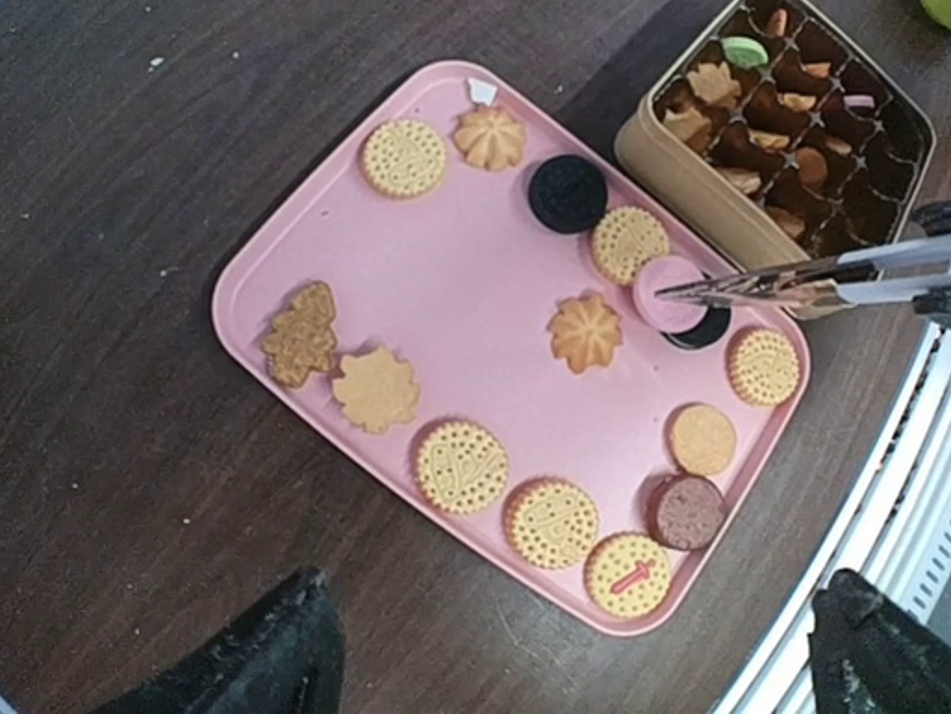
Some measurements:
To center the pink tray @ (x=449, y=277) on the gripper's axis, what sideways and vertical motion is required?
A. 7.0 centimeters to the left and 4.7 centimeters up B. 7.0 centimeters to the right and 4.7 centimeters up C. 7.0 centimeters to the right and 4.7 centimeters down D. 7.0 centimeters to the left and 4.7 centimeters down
D

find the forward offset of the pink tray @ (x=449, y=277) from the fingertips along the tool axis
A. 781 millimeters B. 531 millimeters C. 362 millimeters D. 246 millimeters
D

